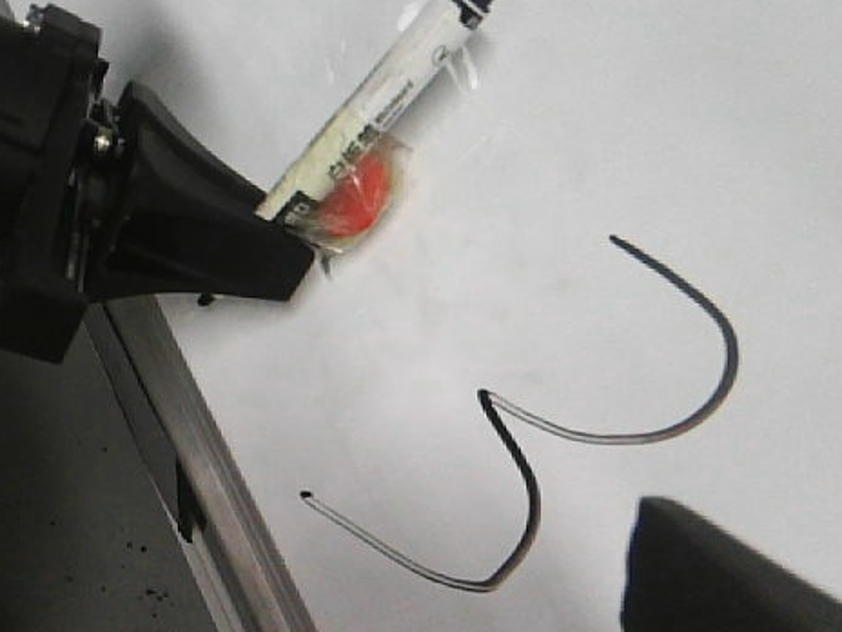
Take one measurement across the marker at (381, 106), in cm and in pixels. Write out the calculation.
True size ≈ 1.6 cm
Edge pixels: (359, 88), (396, 118)
Apparent size = √((396 − 359)² + (118 − 88)²) = 48 px
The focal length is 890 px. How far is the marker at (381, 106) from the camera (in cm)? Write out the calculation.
Depth = focal length × true size ÷ apparent size = 890 × 1.6 ÷ 48 = 29.7 cm
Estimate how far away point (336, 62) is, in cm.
31.2
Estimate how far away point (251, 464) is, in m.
0.318
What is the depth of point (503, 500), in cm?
26.3
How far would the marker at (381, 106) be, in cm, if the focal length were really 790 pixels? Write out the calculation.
Depth = focal length × true size ÷ apparent size = 790 × 1.6 ÷ 48 = 26.3 cm
